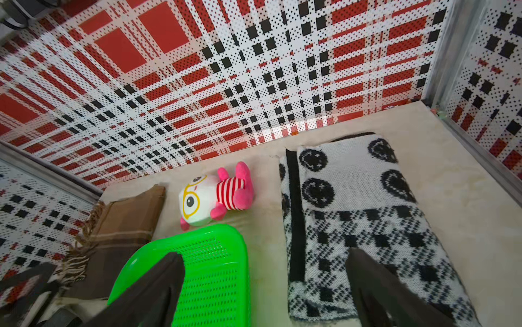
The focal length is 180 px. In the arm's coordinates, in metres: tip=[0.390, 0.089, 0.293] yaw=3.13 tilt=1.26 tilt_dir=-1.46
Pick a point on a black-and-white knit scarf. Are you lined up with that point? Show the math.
Black-and-white knit scarf: at (353, 198)
Spot straight below the gripper: below the picture
Offset right in the picture ≈ 0.097 m
Offset up in the picture ≈ 0.174 m
Picture right, in the arm's axes = (cos(yaw), sin(yaw)) = (cos(3.13), sin(3.13)) = (-1.000, 0.012)
Picture up, in the arm's axes = (-sin(yaw), cos(yaw)) = (-0.012, -1.000)
Move = offset right · picture right + offset up · picture up = 0.097 · (-1.000, 0.012) + 0.174 · (-0.012, -1.000) = (-0.099, -0.173) m
Goal = tip + move = (0.390, 0.089) + (-0.099, -0.173) = (0.291, -0.084) m
Length of the move = √((-0.099)² + (-0.173)²) = 0.199 m
Lined up (within 0.02 m)? 0.199 ≥ 0.02, so no
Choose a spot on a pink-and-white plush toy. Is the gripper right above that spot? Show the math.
Pink-and-white plush toy: at (212, 198)
Spot straight below the gripper: below the picture
Offset right in the picture ≈ -0.204 m
Offset up in the picture ≈ 0.218 m
Picture right, in the arm's axes = (cos(yaw), sin(yaw)) = (cos(3.13), sin(3.13)) = (-1.000, 0.012)
Picture up, in the arm's axes = (-sin(yaw), cos(yaw)) = (-0.012, -1.000)
Move = offset right · picture right + offset up · picture up = -0.204 · (-1.000, 0.012) + 0.218 · (-0.012, -1.000) = (0.201, -0.220) m
Goal = tip + move = (0.390, 0.089) + (0.201, -0.220) = (0.591, -0.131) m
Length of the move = √(0.201² + (-0.220)²) = 0.298 m
Lined up (within 0.02 m)? 0.298 ≥ 0.02, so no
